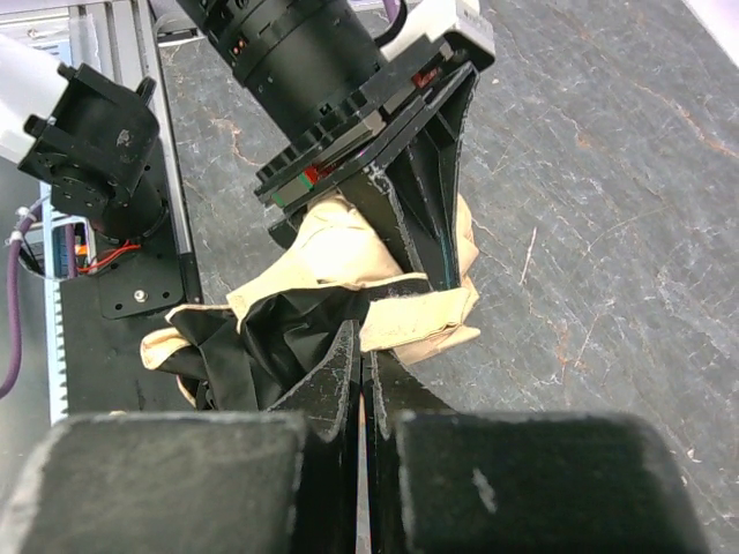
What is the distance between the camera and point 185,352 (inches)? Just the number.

6.5

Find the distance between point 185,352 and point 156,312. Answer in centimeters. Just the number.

25.9

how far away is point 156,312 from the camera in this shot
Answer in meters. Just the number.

0.395

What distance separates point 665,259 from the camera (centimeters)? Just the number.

45.9

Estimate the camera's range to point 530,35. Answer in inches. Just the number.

22.7

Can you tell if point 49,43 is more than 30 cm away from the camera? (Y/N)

Y

